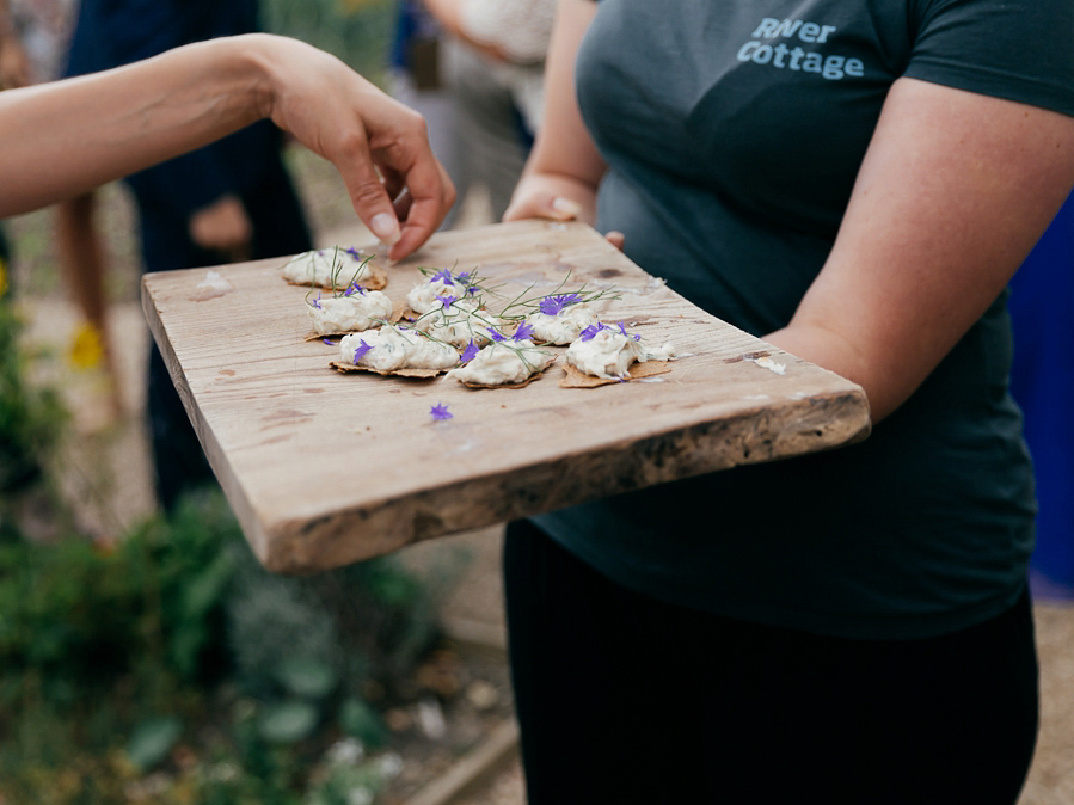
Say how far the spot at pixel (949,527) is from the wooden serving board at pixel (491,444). ~0.46 metres
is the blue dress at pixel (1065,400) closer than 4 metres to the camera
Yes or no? yes
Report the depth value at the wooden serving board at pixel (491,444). ~1.08 metres
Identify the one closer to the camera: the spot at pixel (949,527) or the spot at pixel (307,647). the spot at pixel (949,527)
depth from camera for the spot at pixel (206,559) ~2.37 metres
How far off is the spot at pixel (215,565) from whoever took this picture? ~2.32 metres
